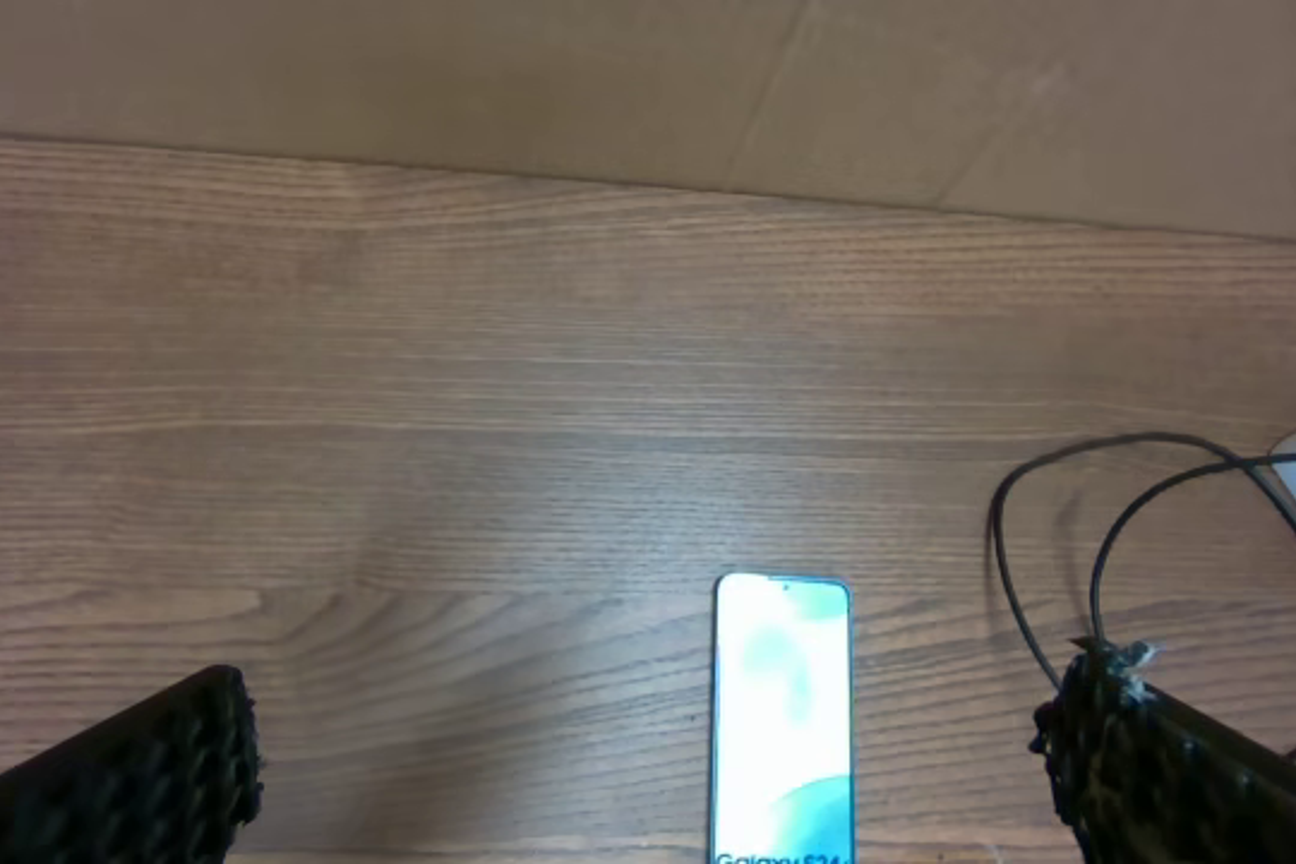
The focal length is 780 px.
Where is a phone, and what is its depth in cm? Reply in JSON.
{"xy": [781, 788], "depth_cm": 40.3}
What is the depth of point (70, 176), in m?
0.442
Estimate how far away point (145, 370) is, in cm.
41.9
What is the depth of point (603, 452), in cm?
44.5
